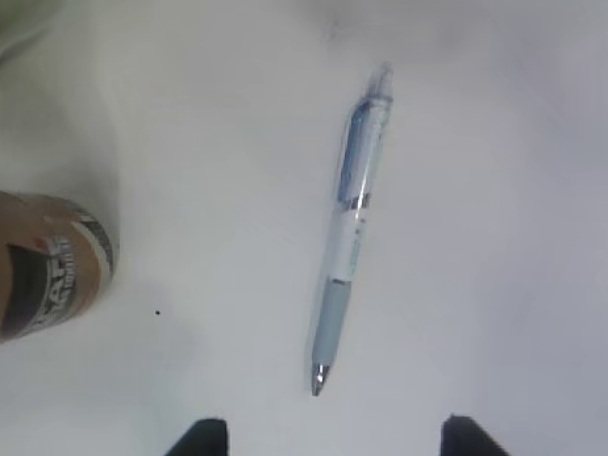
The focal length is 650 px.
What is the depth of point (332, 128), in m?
0.293
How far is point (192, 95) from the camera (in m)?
0.295
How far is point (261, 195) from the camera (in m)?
0.297
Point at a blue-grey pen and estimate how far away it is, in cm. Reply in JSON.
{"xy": [370, 117], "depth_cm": 28.4}
